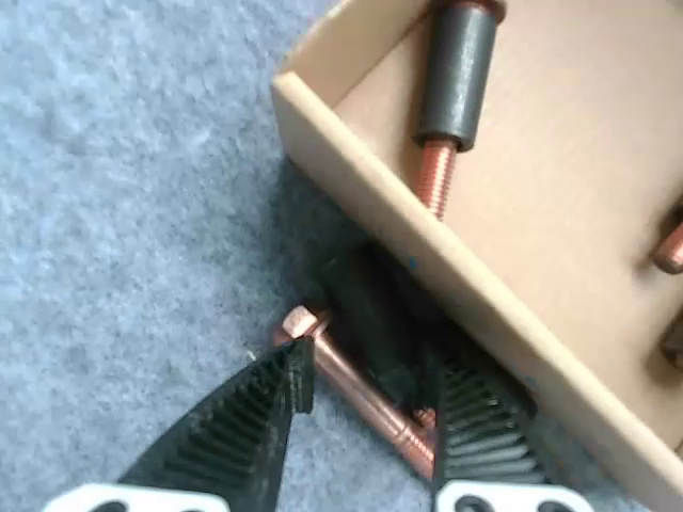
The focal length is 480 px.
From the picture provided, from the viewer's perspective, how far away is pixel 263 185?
5.47 inches

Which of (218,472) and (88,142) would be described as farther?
(88,142)

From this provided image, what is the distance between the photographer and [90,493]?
0.070 meters

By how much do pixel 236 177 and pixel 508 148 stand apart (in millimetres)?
81

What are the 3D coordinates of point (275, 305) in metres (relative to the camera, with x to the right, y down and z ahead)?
(-0.022, 0.014, 0.138)

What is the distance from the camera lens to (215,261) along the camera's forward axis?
0.449 feet

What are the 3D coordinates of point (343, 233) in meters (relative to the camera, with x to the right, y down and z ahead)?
(-0.003, -0.007, 0.141)

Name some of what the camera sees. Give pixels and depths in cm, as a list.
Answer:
- loose copper bolt [359,390]: 13.1 cm
- box wall [428,245]: 9.3 cm
- black sleeve [372,310]: 12.6 cm

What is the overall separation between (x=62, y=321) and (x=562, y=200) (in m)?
0.148

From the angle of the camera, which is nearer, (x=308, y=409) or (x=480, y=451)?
(x=480, y=451)

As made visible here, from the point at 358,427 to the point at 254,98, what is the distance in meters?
0.100

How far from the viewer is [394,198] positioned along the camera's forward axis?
90mm

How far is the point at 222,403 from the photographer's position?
96 mm

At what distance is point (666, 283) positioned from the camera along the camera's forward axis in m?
0.149

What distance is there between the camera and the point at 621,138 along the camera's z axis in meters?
0.149

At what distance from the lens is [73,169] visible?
0.440ft

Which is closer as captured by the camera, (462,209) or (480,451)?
(480,451)
